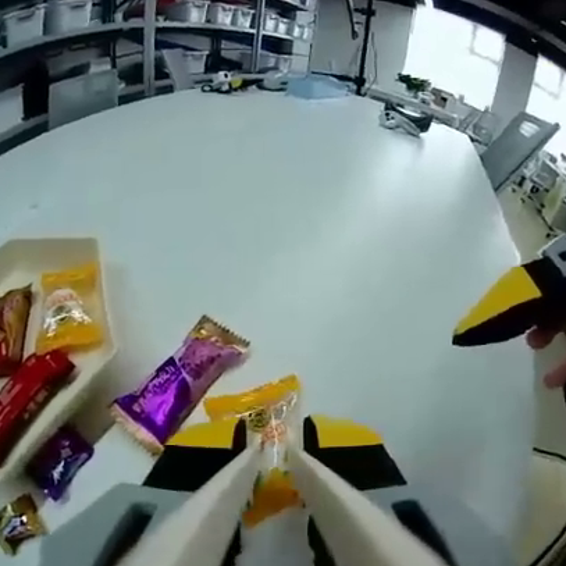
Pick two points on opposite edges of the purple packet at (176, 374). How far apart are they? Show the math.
Real span ≈ 2.9 cm
Edge pixels: (163, 361), (201, 399)
Span in the image = √((201 - 163)² + (399 - 361)²) = 54 px
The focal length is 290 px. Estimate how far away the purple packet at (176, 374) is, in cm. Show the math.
Distance from the camera = focal length × real span / span in the image = 290 × 2.9 / 54 = 15.6 cm
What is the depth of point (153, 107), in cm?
73.2
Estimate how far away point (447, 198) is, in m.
0.40
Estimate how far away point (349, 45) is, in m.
2.98
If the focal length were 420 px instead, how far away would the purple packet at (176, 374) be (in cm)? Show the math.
Distance from the camera = focal length × real span / span in the image = 420 × 2.9 / 54 = 22.6 cm
